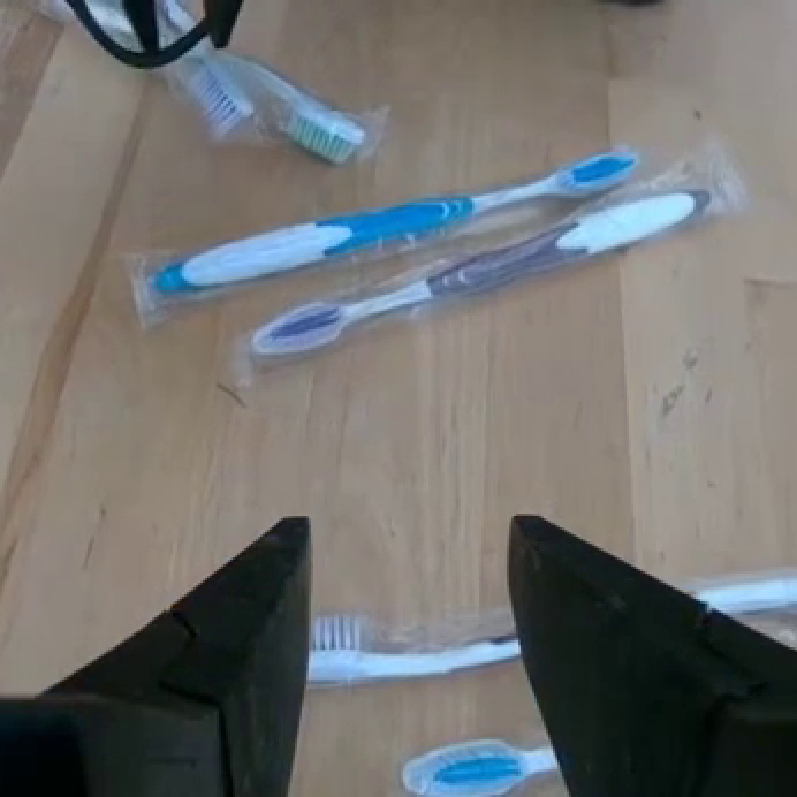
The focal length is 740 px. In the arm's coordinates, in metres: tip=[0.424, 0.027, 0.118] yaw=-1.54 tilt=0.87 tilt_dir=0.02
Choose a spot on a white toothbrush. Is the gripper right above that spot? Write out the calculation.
White toothbrush: at (395, 662)
Spot straight below the gripper: (368, 681)
Offset right in the picture ≈ 0.007 m
Offset up in the picture ≈ 0.006 m
Picture right, in the arm's axes = (cos(yaw), sin(yaw)) = (cos(-1.54), sin(-1.54)) = (0.031, -1.000)
Picture up, in the arm's axes = (-sin(yaw), cos(yaw)) = (1.000, 0.031)
Move = offset right · picture right + offset up · picture up = 0.007 · (0.031, -1.000) + 0.006 · (1.000, 0.031) = (0.006, -0.007) m
Target = tip + move = (0.424, 0.027) + (0.006, -0.007) = (0.430, 0.020) m
Length of the move = √(0.006² + (-0.007)²) = 0.009 m
Lined up (within 0.02 m)? 0.009 < 0.02, so yes
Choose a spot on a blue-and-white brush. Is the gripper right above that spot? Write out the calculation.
Blue-and-white brush: at (378, 233)
Spot straight below the gripper: (368, 681)
Offset right in the picture ≈ 0.006 m
Offset up in the picture ≈ 0.154 m
Picture right, in the arm's axes = (cos(yaw), sin(yaw)) = (cos(-1.54), sin(-1.54)) = (0.031, -1.000)
Picture up, in the arm's axes = (-sin(yaw), cos(yaw)) = (1.000, 0.031)
Move = offset right · picture right + offset up · picture up = 0.006 · (0.031, -1.000) + 0.154 · (1.000, 0.031) = (0.154, -0.001) m
Target = tip + move = (0.424, 0.027) + (0.154, -0.001) = (0.578, 0.026) m
Length of the move = √(0.154² + (-0.001)²) = 0.154 m
Lined up (within 0.02 m)? 0.154 ≥ 0.02, so no
